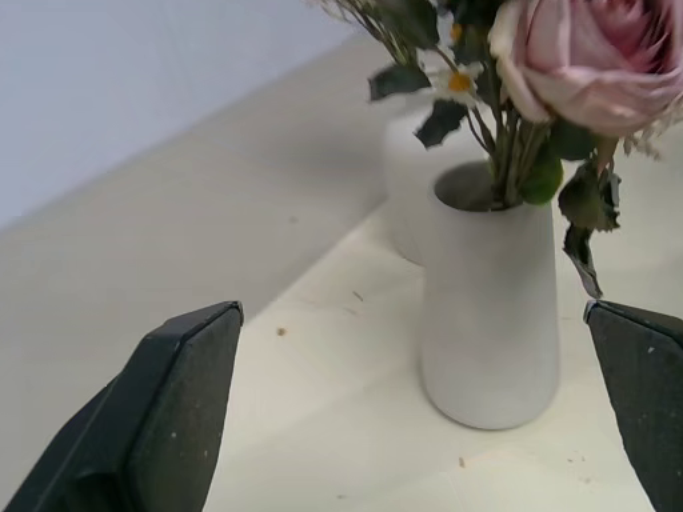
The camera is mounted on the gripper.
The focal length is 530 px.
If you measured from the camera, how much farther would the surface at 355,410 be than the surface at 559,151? Roughly 14.4 cm
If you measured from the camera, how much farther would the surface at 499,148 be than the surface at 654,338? Roughly 13.4 cm
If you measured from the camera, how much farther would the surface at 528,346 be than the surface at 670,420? Roughly 18.9 cm
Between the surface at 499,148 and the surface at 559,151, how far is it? Roughly 3.8 cm
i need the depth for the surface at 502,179 Roughly 22.0 cm
